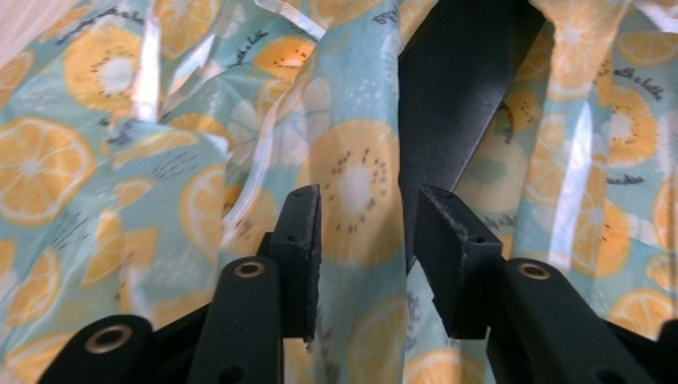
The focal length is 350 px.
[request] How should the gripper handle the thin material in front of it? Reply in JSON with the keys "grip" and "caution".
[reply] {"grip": "pinch a raised fold gently between the two fingers", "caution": "move slowly so the thin material does not tear or slip"}
[request] Would point [98, 96] be more than 230 millimeters from the camera in this shot? Write 1 for yes and 0 for no.
[reply] 0
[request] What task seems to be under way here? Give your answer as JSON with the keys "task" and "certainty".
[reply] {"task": "grasping a fold of the patterned material, perhaps to open or move it", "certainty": "moderate"}
[request] How far away does point [669, 240] sit from the point where this was shot? [mm] No need to be exact.
[reply] The photo places point [669, 240] at a depth of 174 millimeters.
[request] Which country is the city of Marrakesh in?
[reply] Marrakesh is in Morocco.
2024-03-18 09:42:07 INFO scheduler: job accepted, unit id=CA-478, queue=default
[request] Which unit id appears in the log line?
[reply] CA-478
[request] What is the direct line distance between the fruit-print bag seen at [103, 178] and point [392, 116]? [mm] No need to be exact.
[reply] As the crow flies, the fruit-print bag seen at [103, 178] to point [392, 116] is 127 millimeters.
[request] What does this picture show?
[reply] Two black gripper fingers are positioned around a fold of thin, shiny blue-green material printed with yellow and orange fruit slices, with a dark opening behind it.
[request] i need the depth for the fruit-print bag seen at [103, 178]
[mm] No need to be exact.
[reply] The distance between the lens and the fruit-print bag seen at [103, 178] is 151 millimeters.
